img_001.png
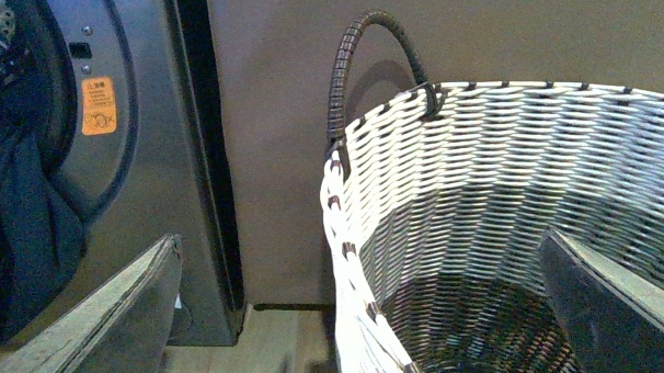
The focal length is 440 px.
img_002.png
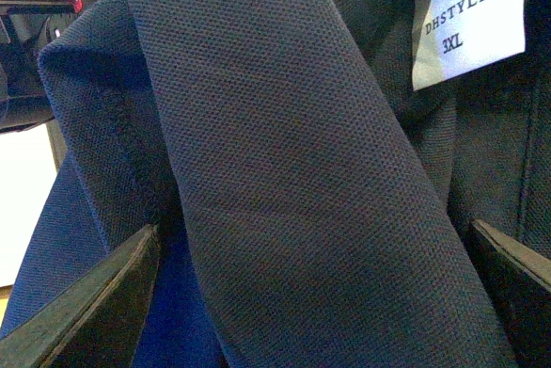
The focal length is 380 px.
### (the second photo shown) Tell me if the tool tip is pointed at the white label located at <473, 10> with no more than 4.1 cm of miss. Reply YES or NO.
NO

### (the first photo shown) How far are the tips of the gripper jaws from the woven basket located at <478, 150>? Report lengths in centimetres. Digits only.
38.1

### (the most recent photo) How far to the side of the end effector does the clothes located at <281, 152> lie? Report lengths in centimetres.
left by 0.6

